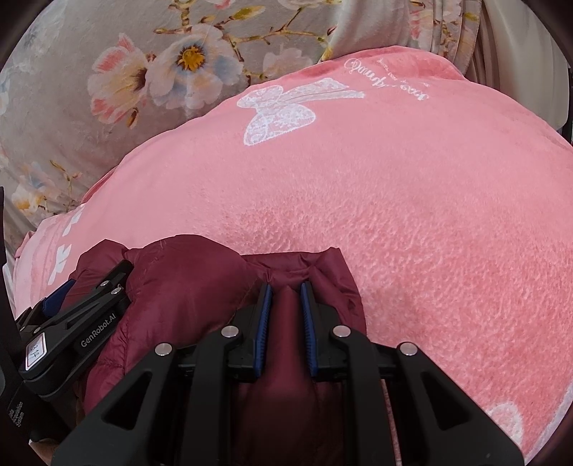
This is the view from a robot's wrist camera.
pixel (248, 273) camera distance (centimeters): 12.8
camera-nearest of pixel (203, 268) and pixel (273, 231): pixel (203, 268)
camera distance pixel (346, 57) minus pixel (415, 245) (centimeters): 28.2
pixel (426, 201) camera distance (centimeters): 13.9
d(pixel (426, 201), pixel (415, 245)) (centimeters): 4.3
Distance (pixel (346, 57), pixel (203, 268)) (centimeters): 57.0
pixel (135, 326) distance from lens (centimeters): 8.6
